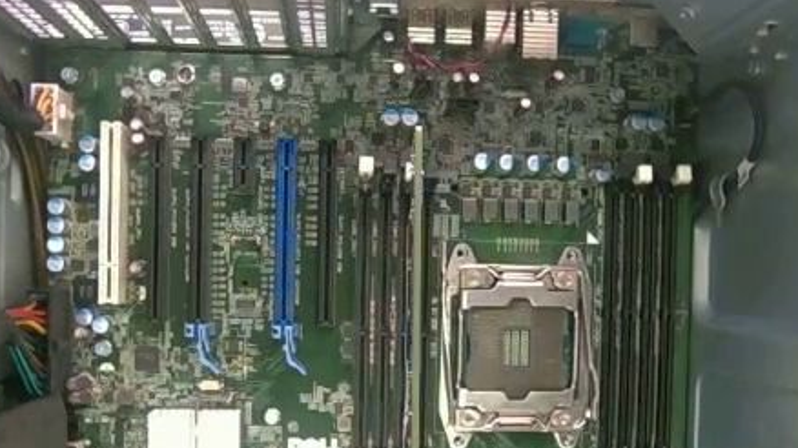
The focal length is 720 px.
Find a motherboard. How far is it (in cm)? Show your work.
Location: (374, 272)
Edges: (77, 318), (685, 306)
Size in the image = sqrt((685 - 77)**2 + (318 - 306)**2) = 608 px
Actual size ~ 30.2 cm
Distance from the camera = focal length * actual size / size in the image = 720 * 30.2 / 608 = 35.8 cm
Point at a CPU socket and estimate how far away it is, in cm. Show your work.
Location: (516, 321)
Edges: (518, 264), (518, 432)
Size in the image = 432 - 264 = 168 px
Actual size ~ 8.4 cm
Distance from the camera = focal length * actual size / size in the image = 720 * 8.4 / 168 = 36.0 cm
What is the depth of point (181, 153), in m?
0.348
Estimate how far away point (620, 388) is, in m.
0.364
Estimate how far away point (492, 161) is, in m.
0.357
